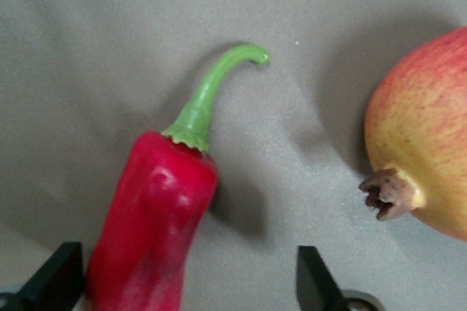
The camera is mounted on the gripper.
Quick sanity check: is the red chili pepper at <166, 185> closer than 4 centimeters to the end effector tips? no
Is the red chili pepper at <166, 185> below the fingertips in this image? no
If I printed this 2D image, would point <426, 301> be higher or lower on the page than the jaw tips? lower
